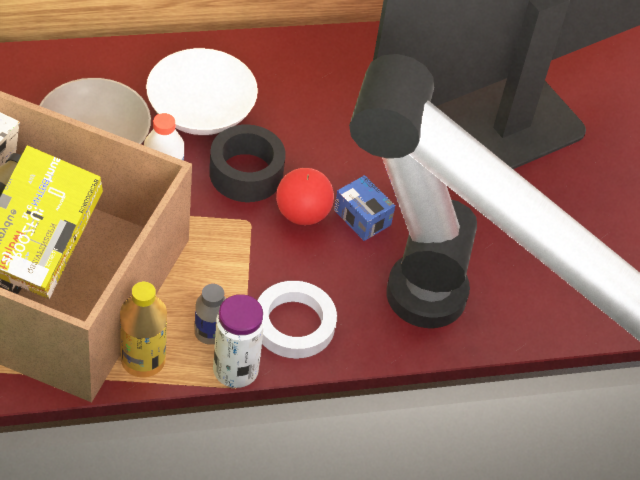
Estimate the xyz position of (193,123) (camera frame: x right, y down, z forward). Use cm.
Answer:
(-19.3, -17.8, 227.0)

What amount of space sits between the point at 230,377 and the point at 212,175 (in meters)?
0.359

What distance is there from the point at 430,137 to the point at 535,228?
0.171 meters

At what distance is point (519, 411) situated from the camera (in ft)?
4.944

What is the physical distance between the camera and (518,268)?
2166 mm

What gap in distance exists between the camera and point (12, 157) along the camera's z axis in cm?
202.2

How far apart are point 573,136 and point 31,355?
3.016 ft

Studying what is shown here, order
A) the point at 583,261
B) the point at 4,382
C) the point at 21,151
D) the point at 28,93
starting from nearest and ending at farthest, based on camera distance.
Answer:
the point at 583,261 < the point at 4,382 < the point at 21,151 < the point at 28,93

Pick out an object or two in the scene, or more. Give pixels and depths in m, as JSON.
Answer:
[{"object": "box", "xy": [43, 219], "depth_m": 1.926}]

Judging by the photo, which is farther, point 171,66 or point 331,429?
point 171,66

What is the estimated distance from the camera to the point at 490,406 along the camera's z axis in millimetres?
1488

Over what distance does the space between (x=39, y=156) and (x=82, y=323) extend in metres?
0.255

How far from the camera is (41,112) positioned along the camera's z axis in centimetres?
203.4

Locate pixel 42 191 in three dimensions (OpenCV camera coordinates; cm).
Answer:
(-36.2, -6.3, 193.7)

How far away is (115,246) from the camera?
6.940 feet

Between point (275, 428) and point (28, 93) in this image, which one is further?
point (28, 93)

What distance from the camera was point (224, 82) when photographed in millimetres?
2311

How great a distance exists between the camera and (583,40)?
2273 mm
